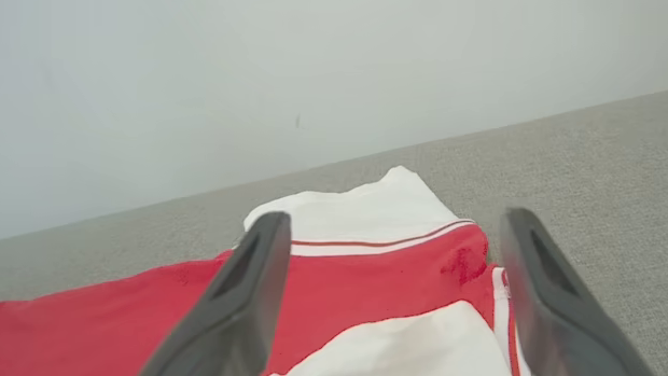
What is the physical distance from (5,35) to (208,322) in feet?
2.29

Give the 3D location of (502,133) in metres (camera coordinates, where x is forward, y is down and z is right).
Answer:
(0.456, -0.050, 0.151)

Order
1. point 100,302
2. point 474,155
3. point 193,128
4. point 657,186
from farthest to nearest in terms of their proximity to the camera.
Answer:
point 193,128
point 474,155
point 100,302
point 657,186

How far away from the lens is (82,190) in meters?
0.73

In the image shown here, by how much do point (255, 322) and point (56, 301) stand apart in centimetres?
34.5

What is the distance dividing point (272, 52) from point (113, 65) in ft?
0.61

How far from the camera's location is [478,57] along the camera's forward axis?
23.06 inches

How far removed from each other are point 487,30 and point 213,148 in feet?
1.17

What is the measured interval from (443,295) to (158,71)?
50.1cm

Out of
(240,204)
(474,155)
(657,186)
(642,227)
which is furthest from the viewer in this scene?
(240,204)

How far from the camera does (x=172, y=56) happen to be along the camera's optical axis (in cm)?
63.9

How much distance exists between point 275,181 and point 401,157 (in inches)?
4.67

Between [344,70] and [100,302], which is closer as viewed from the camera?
[100,302]

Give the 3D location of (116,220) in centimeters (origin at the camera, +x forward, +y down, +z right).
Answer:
(52.0, 3.0, -19.7)

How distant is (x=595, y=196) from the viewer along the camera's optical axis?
308 mm

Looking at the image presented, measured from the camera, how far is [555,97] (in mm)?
589

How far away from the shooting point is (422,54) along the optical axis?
23.37 inches

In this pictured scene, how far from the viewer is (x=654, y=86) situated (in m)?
0.57

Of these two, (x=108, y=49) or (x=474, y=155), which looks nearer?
(x=474, y=155)

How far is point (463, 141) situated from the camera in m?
0.46

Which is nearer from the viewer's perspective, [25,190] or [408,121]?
[408,121]

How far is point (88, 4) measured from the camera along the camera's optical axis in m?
0.63

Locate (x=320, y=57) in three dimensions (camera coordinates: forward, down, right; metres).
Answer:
(0.613, -0.148, -0.012)
